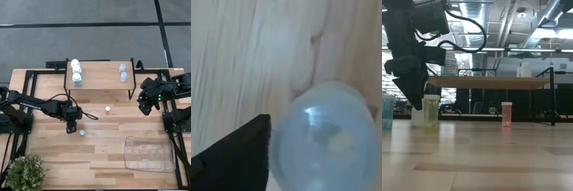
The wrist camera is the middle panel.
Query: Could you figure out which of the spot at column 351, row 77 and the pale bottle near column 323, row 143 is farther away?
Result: The spot at column 351, row 77, by depth.
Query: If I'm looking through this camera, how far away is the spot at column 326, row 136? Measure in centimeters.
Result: 8.9 centimeters from the camera.
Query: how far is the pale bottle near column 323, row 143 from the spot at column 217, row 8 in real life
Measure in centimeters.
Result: That's roughly 9.5 centimeters.
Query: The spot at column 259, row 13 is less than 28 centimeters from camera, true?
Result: Yes
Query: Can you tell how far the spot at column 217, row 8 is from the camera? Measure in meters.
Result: Close to 0.154 meters.
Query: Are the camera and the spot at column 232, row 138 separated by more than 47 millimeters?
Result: Yes
